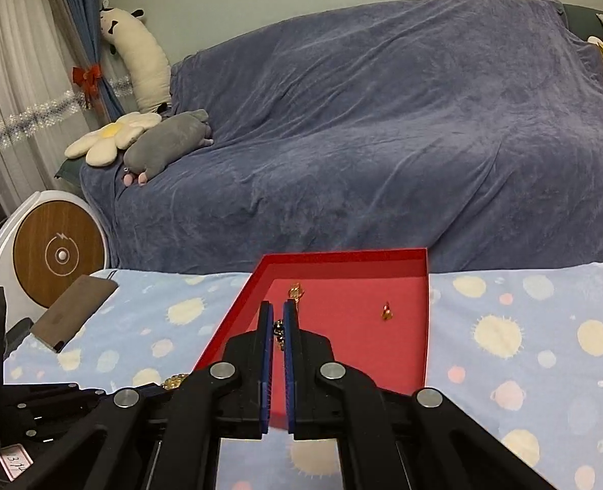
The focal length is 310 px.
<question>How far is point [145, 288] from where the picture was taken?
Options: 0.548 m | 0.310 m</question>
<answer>0.548 m</answer>
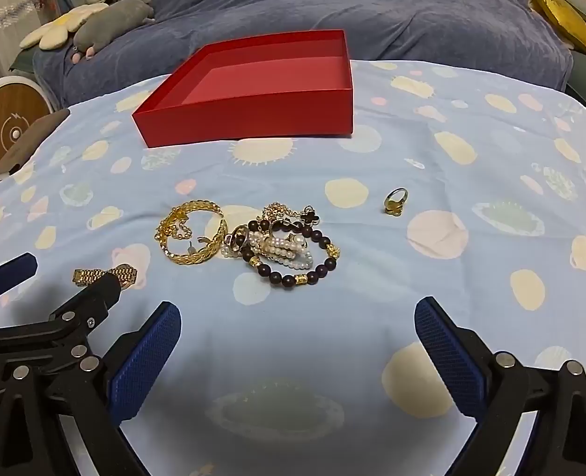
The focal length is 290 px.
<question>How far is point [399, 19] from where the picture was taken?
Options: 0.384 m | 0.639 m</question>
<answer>0.639 m</answer>
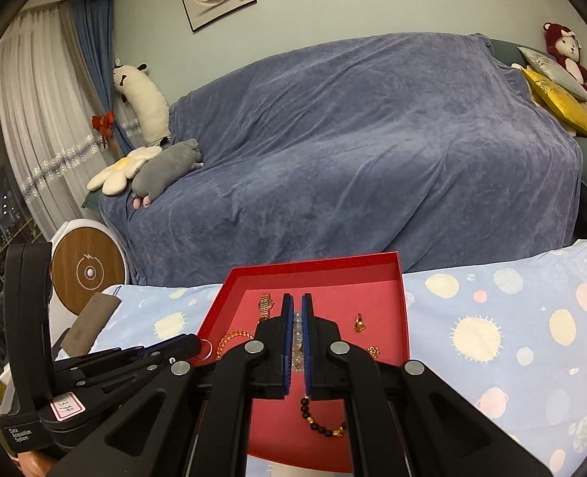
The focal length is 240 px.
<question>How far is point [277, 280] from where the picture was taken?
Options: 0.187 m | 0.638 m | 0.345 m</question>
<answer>0.345 m</answer>
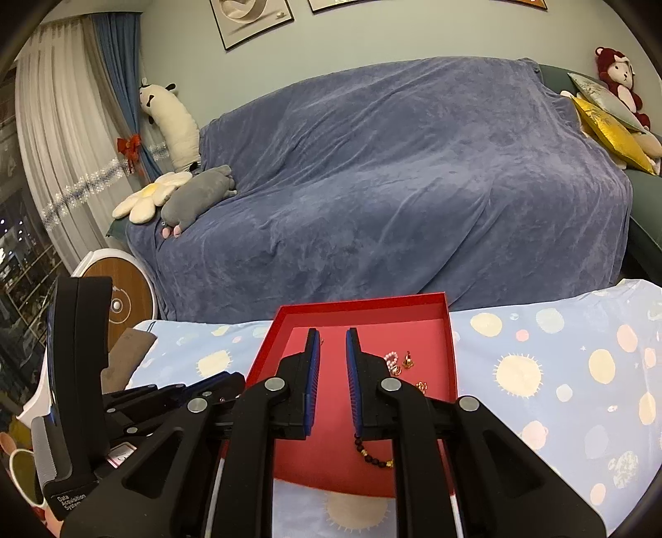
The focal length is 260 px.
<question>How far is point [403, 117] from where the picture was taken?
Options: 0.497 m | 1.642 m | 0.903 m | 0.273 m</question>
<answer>0.903 m</answer>
